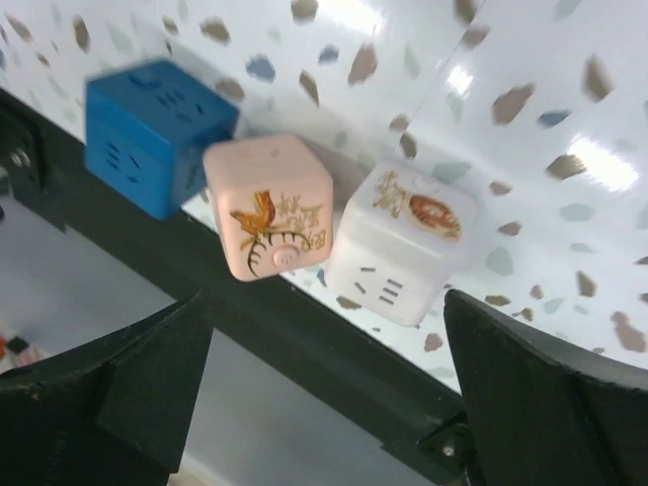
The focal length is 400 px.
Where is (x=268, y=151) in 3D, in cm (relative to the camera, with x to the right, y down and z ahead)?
(-3.3, -5.1, 20.9)

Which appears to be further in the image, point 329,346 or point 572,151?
point 329,346

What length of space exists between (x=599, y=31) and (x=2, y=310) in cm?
81.6

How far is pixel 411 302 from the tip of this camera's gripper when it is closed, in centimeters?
5.6

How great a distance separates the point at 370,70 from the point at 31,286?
1.799 feet

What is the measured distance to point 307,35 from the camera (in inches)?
7.85

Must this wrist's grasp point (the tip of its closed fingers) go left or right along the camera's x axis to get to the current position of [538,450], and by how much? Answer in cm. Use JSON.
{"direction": "right", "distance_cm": 4.4}

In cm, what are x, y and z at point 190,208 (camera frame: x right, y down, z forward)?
(-11.0, -3.2, 31.1)

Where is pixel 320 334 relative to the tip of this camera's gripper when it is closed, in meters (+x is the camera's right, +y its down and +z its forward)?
(-0.008, 0.052, 0.179)

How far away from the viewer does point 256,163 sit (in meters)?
0.198

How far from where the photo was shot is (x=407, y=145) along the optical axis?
0.210 meters

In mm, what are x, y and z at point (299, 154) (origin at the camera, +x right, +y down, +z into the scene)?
(-17, -49, 207)

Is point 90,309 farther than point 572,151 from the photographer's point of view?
Yes

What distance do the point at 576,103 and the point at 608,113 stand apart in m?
0.013

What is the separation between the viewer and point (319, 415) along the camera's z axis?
401 mm

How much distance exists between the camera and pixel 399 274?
18.2 cm

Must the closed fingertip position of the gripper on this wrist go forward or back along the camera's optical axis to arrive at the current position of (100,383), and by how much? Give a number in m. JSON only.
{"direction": "back", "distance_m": 0.072}

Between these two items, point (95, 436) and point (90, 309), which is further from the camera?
point (90, 309)

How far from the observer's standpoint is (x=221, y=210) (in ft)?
0.600

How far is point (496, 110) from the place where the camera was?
183mm

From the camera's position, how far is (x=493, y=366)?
0.335ft

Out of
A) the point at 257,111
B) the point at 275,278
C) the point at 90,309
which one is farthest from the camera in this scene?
the point at 90,309

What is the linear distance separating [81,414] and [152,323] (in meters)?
0.035

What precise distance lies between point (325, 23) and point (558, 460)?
0.643 ft

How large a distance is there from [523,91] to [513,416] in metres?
0.143

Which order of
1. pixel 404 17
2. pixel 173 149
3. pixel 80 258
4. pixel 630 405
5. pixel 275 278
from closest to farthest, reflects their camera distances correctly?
pixel 630 405
pixel 404 17
pixel 173 149
pixel 275 278
pixel 80 258

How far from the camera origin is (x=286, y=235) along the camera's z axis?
0.202 m
